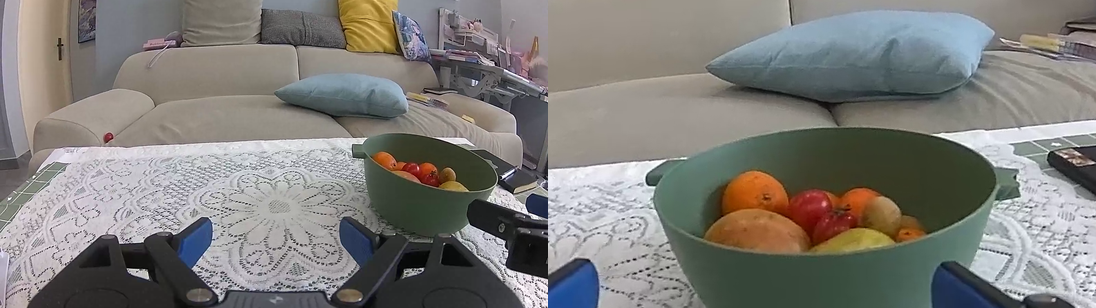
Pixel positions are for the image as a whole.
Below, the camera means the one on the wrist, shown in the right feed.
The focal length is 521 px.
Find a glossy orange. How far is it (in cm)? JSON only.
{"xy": [754, 193], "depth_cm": 34.5}
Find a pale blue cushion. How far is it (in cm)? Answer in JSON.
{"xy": [856, 56], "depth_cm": 80.5}
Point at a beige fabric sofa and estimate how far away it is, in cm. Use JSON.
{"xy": [634, 104], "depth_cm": 89.7}
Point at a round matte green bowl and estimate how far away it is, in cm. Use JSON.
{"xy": [829, 297], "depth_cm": 21.9}
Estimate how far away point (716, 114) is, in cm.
81.2
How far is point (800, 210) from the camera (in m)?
0.331
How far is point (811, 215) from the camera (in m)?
0.326
